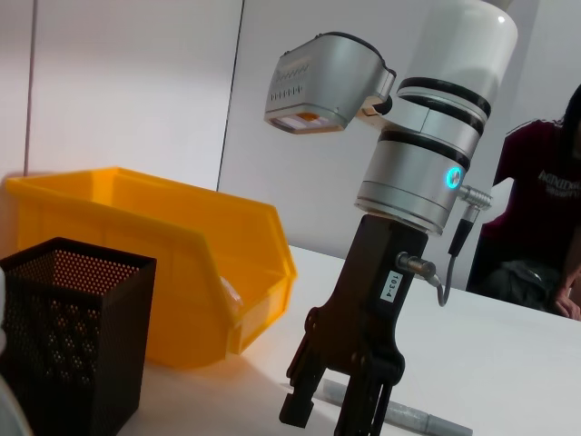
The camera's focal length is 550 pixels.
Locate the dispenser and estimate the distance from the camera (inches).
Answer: Dispenser not visible.
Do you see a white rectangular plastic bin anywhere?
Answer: No.
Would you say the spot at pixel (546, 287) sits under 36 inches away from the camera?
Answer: No.
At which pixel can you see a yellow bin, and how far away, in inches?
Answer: (136, 245), 17 inches
